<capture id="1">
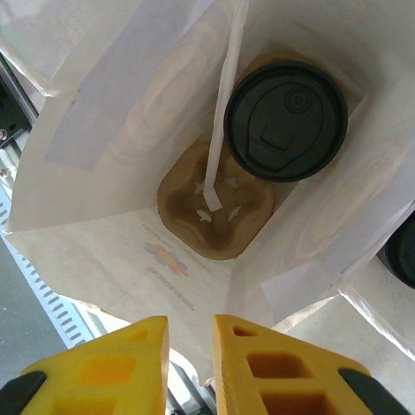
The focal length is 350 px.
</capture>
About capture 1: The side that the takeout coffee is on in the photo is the right.
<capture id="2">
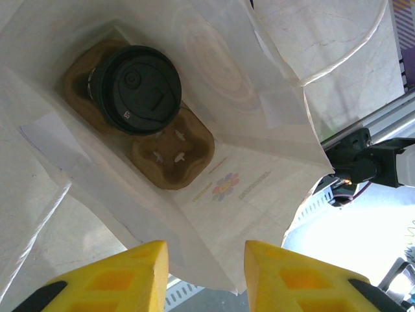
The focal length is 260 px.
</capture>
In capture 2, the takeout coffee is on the left.
